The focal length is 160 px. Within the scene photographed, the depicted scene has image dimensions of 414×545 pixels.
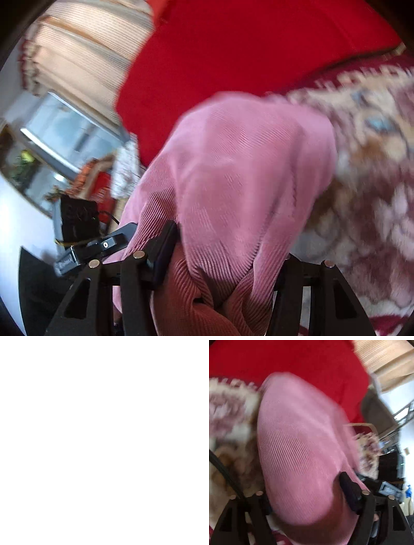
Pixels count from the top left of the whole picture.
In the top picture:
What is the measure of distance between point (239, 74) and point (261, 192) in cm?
38.7

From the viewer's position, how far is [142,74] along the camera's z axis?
553 millimetres

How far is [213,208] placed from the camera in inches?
3.54

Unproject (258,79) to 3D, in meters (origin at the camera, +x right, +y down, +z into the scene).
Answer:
(0.118, -0.250, 0.316)

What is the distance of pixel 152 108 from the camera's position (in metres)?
0.615

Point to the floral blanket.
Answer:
[374, 144]

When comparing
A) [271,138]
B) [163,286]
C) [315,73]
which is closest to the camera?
[163,286]

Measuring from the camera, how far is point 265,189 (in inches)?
3.20

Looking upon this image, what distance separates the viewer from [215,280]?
0.244 ft

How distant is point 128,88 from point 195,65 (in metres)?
0.491

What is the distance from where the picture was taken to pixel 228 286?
0.073 meters

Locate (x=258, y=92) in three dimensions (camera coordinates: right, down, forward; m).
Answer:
(0.120, -0.218, 0.332)

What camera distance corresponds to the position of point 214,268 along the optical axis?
76mm

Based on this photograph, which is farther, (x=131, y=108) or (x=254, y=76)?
(x=131, y=108)

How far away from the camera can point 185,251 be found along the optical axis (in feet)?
0.272

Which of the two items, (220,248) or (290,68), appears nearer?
(220,248)

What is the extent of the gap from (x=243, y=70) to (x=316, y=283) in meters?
0.432

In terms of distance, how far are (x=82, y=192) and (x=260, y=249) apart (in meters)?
1.038
